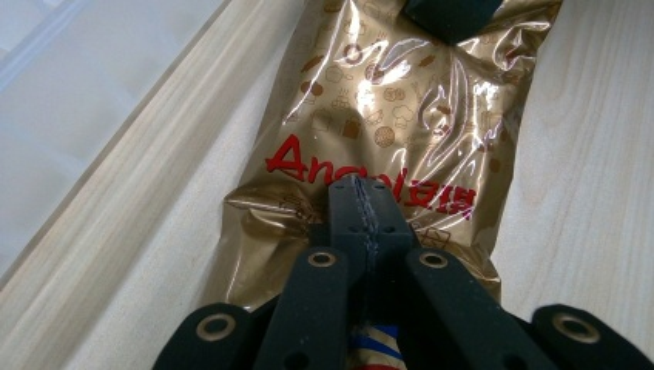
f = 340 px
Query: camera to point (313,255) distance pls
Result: 7.0 centimeters.
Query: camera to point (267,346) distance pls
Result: 4.9 centimeters.
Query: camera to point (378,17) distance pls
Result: 9.2 centimeters.
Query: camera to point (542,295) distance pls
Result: 11.8 centimeters.
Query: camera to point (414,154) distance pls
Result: 9.1 centimeters.
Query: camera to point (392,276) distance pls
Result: 7.5 centimeters.
